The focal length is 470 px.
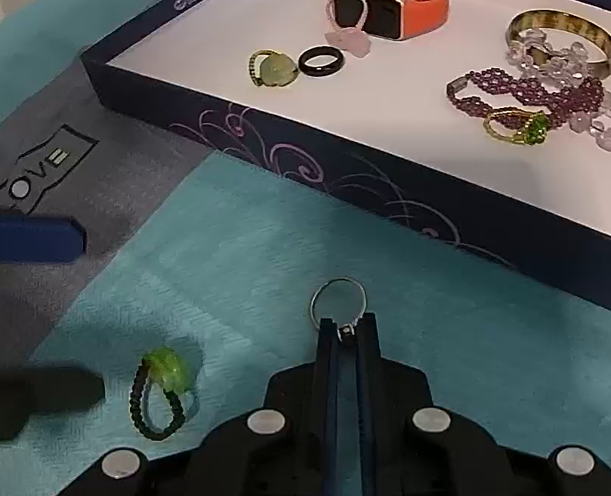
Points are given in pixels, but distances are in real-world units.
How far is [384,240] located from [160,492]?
10.5 cm

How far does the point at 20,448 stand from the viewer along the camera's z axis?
123mm

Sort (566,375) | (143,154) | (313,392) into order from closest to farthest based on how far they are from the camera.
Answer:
(313,392) → (566,375) → (143,154)

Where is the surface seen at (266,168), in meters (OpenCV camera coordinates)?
(-0.015, -0.030, 0.174)

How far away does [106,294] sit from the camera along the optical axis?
154 mm

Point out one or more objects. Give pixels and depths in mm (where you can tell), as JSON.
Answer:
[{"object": "thin silver wire ring", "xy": [337, 295]}, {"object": "orange-strapped watch", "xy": [393, 1], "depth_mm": 201}, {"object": "purple beaded bracelet", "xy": [529, 93]}, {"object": "teal-and-grey blanket", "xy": [491, 375], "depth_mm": 117}]

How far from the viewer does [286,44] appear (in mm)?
231

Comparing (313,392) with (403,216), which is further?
(403,216)

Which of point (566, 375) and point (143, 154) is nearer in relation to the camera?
point (566, 375)

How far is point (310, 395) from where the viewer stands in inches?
3.59

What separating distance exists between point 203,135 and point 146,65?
3.37 inches

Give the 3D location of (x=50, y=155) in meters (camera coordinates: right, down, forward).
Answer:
(-0.134, -0.046, 0.211)

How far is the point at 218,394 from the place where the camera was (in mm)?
127

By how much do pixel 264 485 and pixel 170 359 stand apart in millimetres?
62

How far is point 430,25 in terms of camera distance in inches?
8.48

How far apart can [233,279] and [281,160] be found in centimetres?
4.6

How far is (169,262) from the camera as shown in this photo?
0.159 m

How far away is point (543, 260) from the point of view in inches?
4.75
